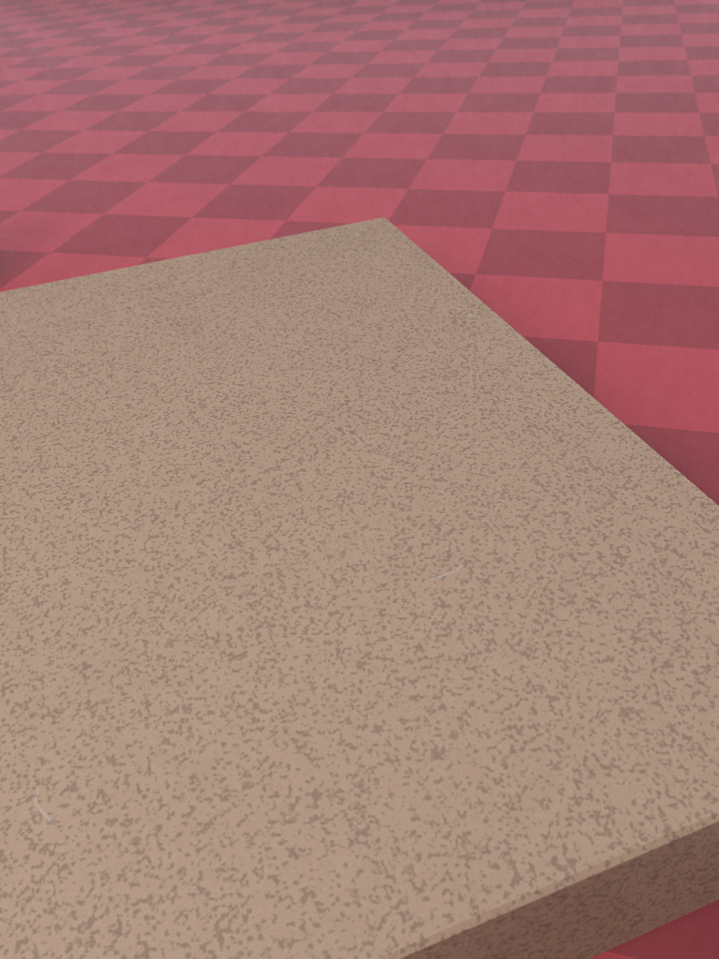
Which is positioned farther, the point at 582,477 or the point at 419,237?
the point at 419,237

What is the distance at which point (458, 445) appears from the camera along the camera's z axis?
0.620ft

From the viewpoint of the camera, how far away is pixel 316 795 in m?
0.12

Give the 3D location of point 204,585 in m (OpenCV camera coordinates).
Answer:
(-0.030, 0.021, 0.158)

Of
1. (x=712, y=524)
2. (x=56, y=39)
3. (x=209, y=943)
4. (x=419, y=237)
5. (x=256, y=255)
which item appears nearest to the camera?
(x=209, y=943)

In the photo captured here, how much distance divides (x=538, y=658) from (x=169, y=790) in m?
0.06

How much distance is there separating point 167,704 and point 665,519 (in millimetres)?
104

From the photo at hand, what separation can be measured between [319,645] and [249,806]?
0.105 feet

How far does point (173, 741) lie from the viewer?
130mm

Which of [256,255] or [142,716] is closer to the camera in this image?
[142,716]

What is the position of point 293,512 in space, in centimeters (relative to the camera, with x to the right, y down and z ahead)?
(-1.4, 0.7, 17.3)

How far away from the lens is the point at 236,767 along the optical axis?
0.13 metres

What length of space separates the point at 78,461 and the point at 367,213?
257 millimetres

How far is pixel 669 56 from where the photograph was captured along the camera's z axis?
0.64m

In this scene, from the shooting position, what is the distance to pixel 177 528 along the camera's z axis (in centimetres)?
17.2

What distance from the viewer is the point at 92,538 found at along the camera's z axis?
0.17 m

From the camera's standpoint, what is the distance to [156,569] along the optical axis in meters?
0.16

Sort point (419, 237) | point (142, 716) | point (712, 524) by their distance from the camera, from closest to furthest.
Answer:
point (142, 716) → point (712, 524) → point (419, 237)

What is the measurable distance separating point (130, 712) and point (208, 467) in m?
0.07

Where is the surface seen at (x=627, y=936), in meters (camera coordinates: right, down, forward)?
(0.044, 0.074, 0.130)

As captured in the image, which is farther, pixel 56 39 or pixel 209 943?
pixel 56 39

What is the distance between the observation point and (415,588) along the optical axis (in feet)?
0.50

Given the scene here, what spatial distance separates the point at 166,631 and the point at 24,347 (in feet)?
0.43
